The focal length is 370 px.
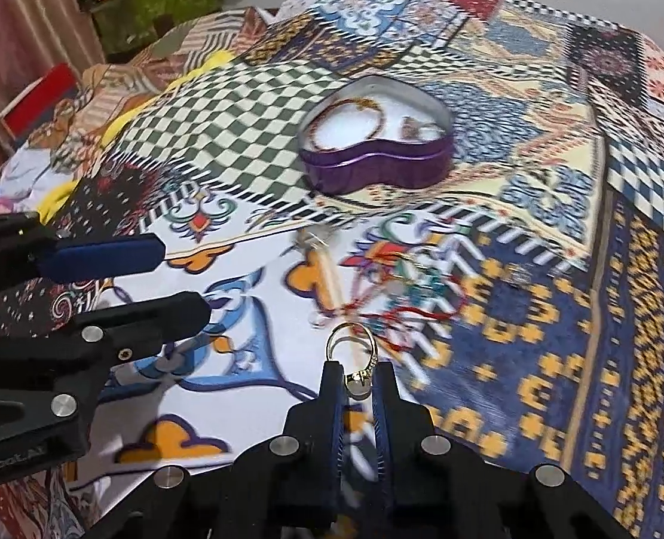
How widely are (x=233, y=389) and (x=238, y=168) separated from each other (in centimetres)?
18.5

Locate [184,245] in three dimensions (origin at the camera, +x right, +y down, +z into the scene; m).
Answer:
(-0.092, -0.015, 0.216)

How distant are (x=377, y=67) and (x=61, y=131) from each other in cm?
71.1

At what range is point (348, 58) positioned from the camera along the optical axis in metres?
0.378

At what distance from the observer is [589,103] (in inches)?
10.44

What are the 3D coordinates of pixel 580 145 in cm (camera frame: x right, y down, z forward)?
(15.9, -8.3, 19.1)

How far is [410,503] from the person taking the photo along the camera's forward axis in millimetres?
64

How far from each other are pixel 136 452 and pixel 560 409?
0.150 m

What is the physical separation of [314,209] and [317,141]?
4.8 centimetres

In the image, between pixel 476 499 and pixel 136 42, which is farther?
pixel 136 42

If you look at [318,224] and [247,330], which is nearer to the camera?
[247,330]

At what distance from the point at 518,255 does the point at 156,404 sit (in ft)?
0.531

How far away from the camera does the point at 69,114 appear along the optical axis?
0.657 metres

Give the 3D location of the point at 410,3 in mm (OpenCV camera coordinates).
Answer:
(109, -393, 431)

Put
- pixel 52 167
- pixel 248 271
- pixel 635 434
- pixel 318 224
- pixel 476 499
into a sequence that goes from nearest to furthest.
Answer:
pixel 476 499, pixel 635 434, pixel 248 271, pixel 318 224, pixel 52 167

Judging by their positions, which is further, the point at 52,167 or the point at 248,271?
the point at 52,167

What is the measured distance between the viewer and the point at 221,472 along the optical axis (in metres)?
0.071

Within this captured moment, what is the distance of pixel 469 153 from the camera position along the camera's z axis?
0.233 meters

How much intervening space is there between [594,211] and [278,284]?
0.554ft

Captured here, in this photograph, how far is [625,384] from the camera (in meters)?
0.105

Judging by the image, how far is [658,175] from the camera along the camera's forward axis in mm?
187

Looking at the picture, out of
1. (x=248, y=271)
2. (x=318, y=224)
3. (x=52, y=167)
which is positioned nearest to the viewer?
(x=248, y=271)

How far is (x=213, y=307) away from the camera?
0.503 feet
